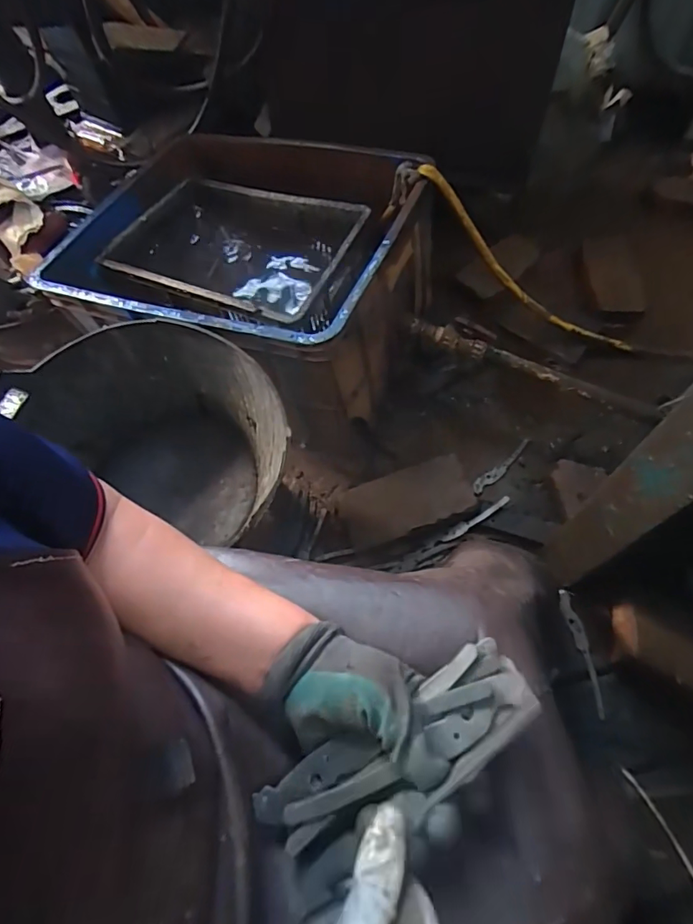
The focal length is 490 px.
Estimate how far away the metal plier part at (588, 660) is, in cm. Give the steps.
Edges: (561, 590), (605, 715)
Actual size ≈ 20.7 cm
Apparent size = √((605 − 561)² + (715 − 590)²) = 133 px
Distance = focal length × actual size ÷ apparent size = 490 × 20.7 ÷ 133 = 76.3 cm
